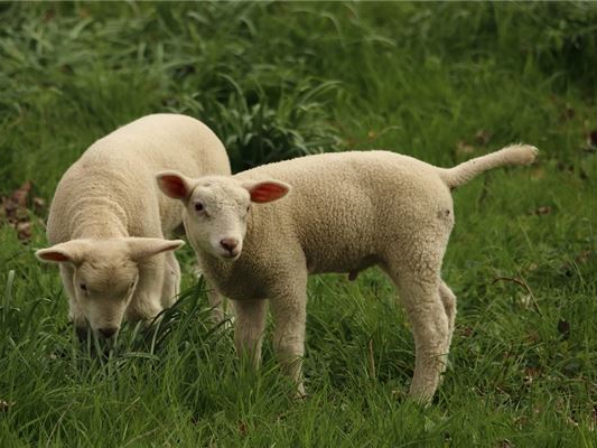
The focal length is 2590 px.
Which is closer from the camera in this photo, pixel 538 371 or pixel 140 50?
pixel 538 371

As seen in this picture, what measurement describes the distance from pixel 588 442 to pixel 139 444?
157 centimetres

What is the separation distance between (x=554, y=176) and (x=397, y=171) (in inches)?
224

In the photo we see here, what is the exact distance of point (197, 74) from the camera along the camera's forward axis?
725 inches

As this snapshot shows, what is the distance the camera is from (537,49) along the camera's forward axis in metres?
18.9

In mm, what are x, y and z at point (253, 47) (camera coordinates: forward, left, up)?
(18983, 328, 1292)

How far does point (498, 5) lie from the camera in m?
19.6

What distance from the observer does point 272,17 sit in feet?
64.6

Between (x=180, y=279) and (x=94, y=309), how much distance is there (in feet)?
10.00

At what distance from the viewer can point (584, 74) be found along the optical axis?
18.8 meters

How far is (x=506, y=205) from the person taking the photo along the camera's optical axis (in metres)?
15.3

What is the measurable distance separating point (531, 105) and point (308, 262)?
7645mm

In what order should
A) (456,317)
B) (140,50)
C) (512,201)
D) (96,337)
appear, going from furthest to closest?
1. (140,50)
2. (512,201)
3. (456,317)
4. (96,337)

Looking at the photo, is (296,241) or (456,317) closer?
(296,241)

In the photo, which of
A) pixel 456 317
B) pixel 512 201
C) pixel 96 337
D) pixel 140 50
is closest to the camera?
pixel 96 337

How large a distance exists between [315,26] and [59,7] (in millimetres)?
2295

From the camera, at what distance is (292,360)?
10367 millimetres

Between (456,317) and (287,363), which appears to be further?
(456,317)

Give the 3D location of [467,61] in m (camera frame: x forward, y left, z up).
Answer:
(19.09, -1.24, 1.20)

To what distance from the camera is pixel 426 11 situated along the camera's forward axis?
2007 centimetres

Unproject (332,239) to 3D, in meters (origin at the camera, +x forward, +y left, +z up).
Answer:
(10.46, -0.14, -0.06)

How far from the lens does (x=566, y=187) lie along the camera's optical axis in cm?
1567

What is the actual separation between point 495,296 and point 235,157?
3.30 metres
